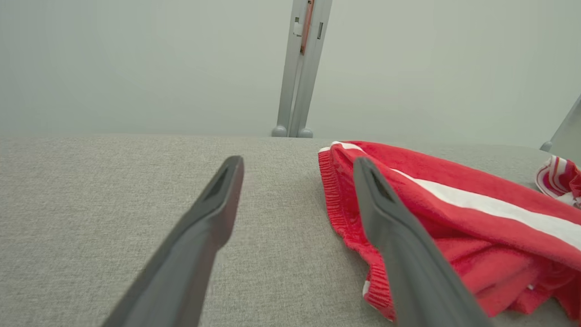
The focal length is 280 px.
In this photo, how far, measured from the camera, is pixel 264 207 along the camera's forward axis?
10.41 inches

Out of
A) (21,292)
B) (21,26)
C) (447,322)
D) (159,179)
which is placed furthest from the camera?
(21,26)

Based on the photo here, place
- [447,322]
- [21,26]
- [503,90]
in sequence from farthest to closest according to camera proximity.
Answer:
[503,90], [21,26], [447,322]

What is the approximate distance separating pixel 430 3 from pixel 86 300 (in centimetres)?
78.5

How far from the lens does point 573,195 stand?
344 millimetres

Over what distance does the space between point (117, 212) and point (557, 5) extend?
1.073 m

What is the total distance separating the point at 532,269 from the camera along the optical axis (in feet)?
0.613

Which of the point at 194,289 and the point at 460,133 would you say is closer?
the point at 194,289

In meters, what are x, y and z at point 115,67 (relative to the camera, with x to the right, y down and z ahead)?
(-0.371, -0.204, 0.564)

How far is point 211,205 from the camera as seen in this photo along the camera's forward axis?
82 millimetres

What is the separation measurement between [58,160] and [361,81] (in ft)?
2.049

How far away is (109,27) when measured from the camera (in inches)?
20.54

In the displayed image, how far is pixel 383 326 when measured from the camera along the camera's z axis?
0.190m

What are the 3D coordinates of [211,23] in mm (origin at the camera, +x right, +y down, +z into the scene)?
(-165, -292, 556)

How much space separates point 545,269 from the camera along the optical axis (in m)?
0.188

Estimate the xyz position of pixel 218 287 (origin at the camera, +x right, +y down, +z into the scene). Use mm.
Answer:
(-50, 86, 194)

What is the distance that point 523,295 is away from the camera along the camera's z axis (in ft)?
0.640

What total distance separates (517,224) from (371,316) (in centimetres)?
12.3

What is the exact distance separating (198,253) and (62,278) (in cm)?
18.0

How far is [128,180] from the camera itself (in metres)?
0.273

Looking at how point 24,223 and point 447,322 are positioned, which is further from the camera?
point 24,223

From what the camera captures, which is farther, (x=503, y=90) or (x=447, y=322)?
(x=503, y=90)

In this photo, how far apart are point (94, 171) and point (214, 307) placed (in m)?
0.197
